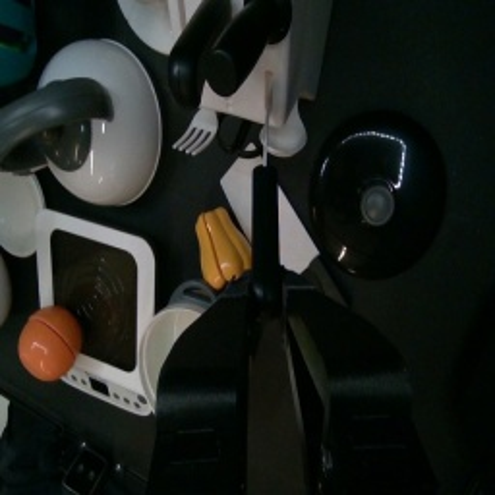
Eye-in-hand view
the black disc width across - 10.8 centimeters
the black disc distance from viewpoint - 24.5 centimeters
